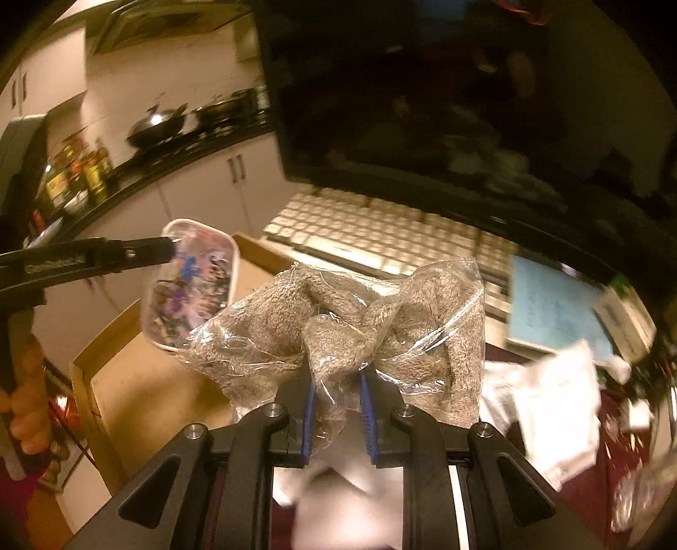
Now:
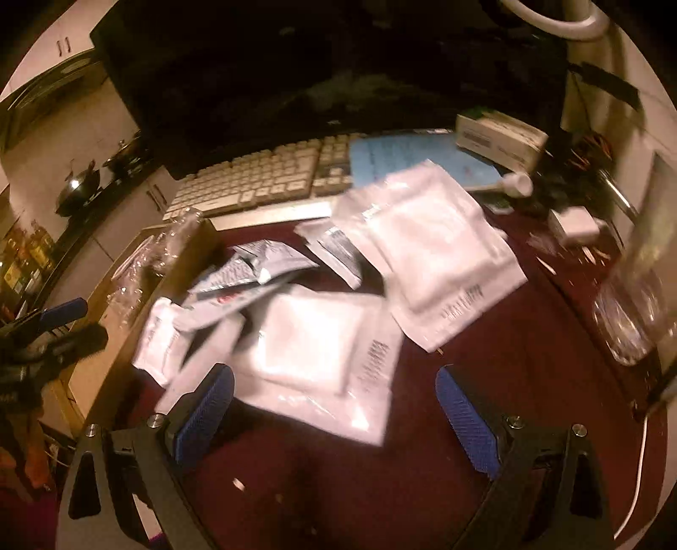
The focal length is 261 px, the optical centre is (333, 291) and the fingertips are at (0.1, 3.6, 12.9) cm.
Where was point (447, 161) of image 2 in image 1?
[583, 324]
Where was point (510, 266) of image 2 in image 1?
[591, 452]
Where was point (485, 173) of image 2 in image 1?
[603, 347]
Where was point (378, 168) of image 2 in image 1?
[535, 310]
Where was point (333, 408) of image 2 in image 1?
out of view
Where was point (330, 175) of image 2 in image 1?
[487, 289]
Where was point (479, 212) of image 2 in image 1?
[598, 405]
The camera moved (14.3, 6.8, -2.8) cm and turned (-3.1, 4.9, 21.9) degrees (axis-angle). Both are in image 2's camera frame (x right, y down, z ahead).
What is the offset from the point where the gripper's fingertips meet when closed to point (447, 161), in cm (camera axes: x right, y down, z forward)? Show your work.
Match in image 1: (583, 324)
Lens distortion: too large to triangulate
Depth by eye ≈ 25.5 cm
Right of the camera ≈ 13.2 cm
Down from the camera ≈ -15.2 cm
Offset = (right, down, depth) - fingertips = (13.2, -15.2, 25.5) - (0.1, 3.6, 12.9) = (13.1, -18.8, 12.6) cm
Between the fingers? no
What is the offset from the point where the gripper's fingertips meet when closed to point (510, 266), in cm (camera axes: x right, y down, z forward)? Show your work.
Match in image 1: (591, 452)
Lens distortion: too large to triangulate
Depth by eye ≈ 17.4 cm
Right of the camera ≈ 14.2 cm
Down from the camera ≈ -2.0 cm
Offset = (right, down, depth) - fingertips = (14.2, -2.0, 17.4) - (0.1, 3.6, 12.9) = (14.1, -5.6, 4.5) cm
Between the fingers? no
